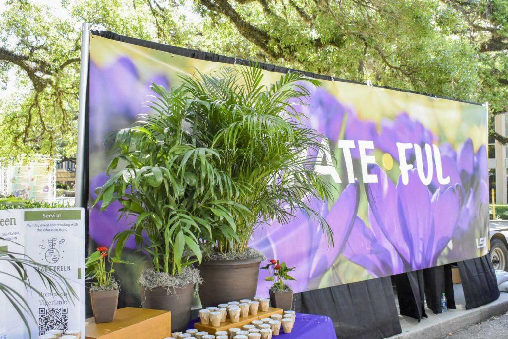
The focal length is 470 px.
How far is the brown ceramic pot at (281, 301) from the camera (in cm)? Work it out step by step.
Endpoints: (269, 299), (293, 299)
Real span ≈ 13.4 cm
Span in the image = 293 − 269 = 24 px
Distance from the camera = focal length × real span / span in the image = 470 × 13.4 / 24 = 262.4 cm
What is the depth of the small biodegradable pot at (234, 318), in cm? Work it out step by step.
Endpoints: (234, 306), (235, 327)
Real span ≈ 9.5 cm
Span in the image = √((235 − 234)² + (327 − 306)²) = 21 px
Distance from the camera = focal length × real span / span in the image = 470 × 9.5 / 21 = 212.6 cm
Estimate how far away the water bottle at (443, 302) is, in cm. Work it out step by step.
Endpoints: (442, 292), (444, 312)
Real span ≈ 22.7 cm
Span in the image = √((444 − 442)² + (312 − 292)²) = 20 px
Distance from the camera = focal length × real span / span in the image = 470 × 22.7 / 20 = 533.5 cm
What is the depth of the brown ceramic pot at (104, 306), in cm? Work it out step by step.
Endpoints: (104, 290), (104, 323)
Real span ≈ 13.1 cm
Span in the image = 323 − 290 = 33 px
Distance from the camera = focal length × real span / span in the image = 470 × 13.1 / 33 = 186.6 cm
